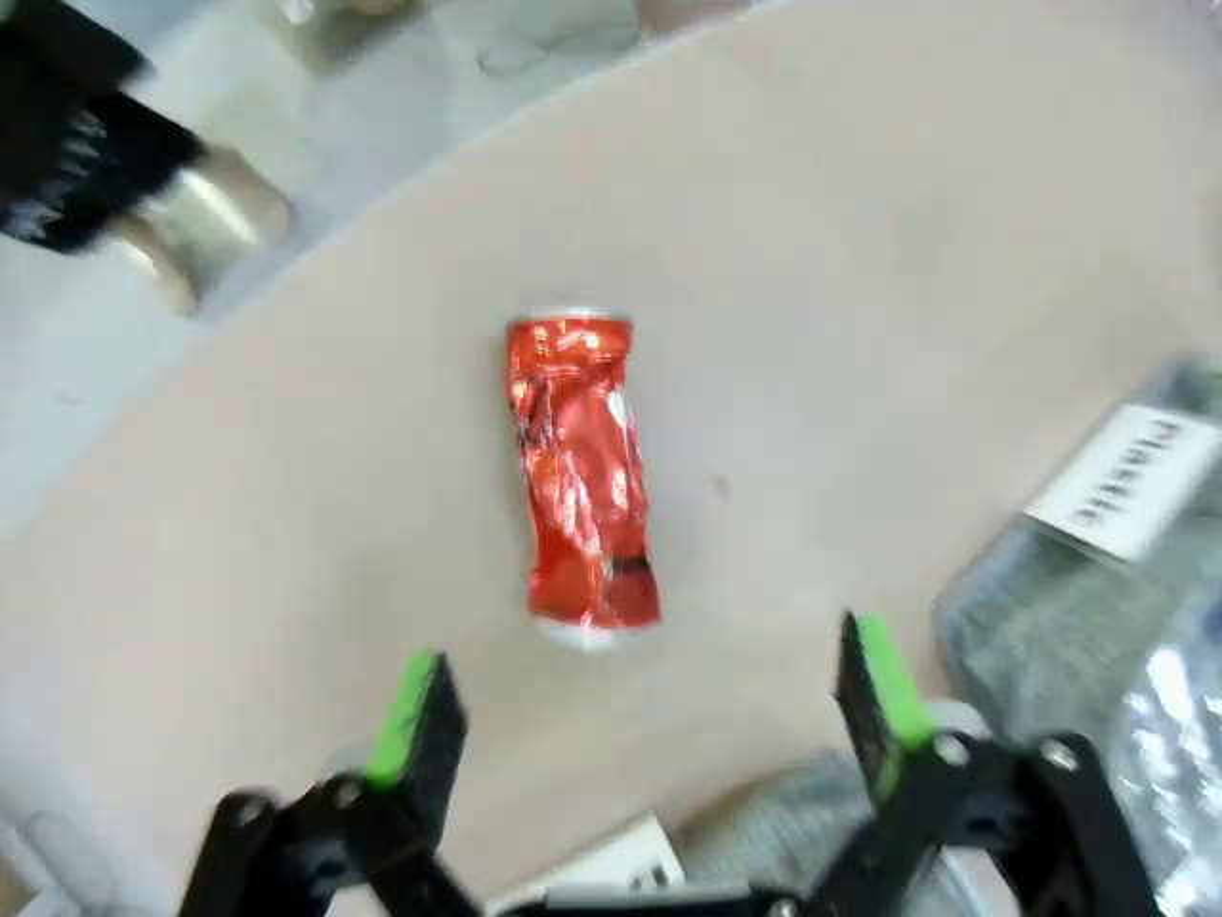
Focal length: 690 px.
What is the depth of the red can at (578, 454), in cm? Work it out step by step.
Actual size: about 12.1 cm
Edge pixels: (564, 313), (598, 647)
Size in pixels = sqrt((598 - 564)^2 + (647 - 313)^2) = 336 px
Distance from the camera = focal length * actual size / size in pixels = 690 * 12.1 / 336 = 24.8 cm
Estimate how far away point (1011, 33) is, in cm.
32.3
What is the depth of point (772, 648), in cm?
30.0
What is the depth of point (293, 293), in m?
0.271
